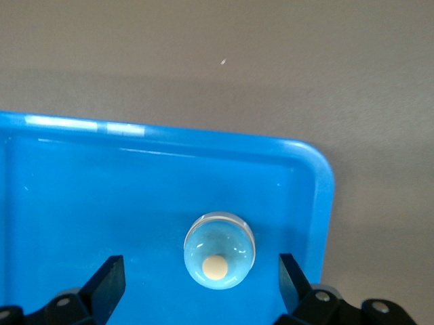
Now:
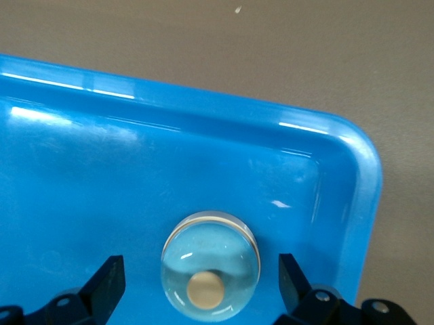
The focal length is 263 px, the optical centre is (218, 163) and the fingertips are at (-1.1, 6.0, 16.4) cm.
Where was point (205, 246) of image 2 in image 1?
[212, 238]
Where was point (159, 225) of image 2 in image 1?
[180, 223]
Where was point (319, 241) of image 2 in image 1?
[295, 225]
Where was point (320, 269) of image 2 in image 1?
[297, 244]
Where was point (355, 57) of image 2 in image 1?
[315, 88]
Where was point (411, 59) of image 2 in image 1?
[357, 86]
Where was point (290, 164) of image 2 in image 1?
[270, 172]
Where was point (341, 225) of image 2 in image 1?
[308, 215]
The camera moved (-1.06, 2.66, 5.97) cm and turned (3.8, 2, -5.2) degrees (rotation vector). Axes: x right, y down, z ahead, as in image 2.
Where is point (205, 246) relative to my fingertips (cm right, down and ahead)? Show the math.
Same point in image 1: (212, 238)
Lens distortion: small
Corrected for the turn = (212, 238) rotated by (-3.8, -2, 5.2) degrees = (195, 256)
Shift in x = 195 - 205 = -10 px
Pixels from centre = 195 - 218 = -23 px
Depth = (focal length * move right - pixels from centre * move ahead) / shift = (263 * (-1.06) - (-23) * 5.97) / (-10) = (-278.78 - (-137.31)) / (-10) = -141.47 / (-10) = 14.1 cm
Right of the camera = (x - centre x) * depth / focal length = (205 - 218) * 14.1 / 263 = -0.7 cm
Down from the camera = (y - centre y) * depth / focal length = (246 - 163) * 14.1 / 263 = 4.4 cm
From the fingertips = (right, down, depth) - fingertips = (-0.7, 4.4, 14.1) - (-1.1, 6.0, 16.4) = (0.4, -1.6, -2.3) cm
Between the fingers? maybe
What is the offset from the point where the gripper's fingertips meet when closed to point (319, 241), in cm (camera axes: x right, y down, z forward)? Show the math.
Same point in image 1: (295, 225)
Lens distortion: small
Corrected for the turn = (295, 225) rotated by (-3.8, -2, 5.2) degrees = (280, 249)
Shift in x = 280 - 319 = -39 px
Pixels from centre = 280 - 218 = 62 px
Depth = (focal length * move right - pixels from centre * move ahead) / shift = (263 * (-1.06) - 62 * 5.97) / (-39) = (-278.78 - 370.14) / (-39) = -648.92 / (-39) = 16.6 cm
Right of the camera = (x - centre x) * depth / focal length = (319 - 218) * 16.6 / 263 = 6.4 cm
Down from the camera = (y - centre y) * depth / focal length = (241 - 163) * 16.6 / 263 = 4.9 cm
From the fingertips = (right, down, depth) - fingertips = (6.4, 4.9, 16.6) - (-1.1, 6.0, 16.4) = (7.5, -1.1, 0.2) cm
Between the fingers? no
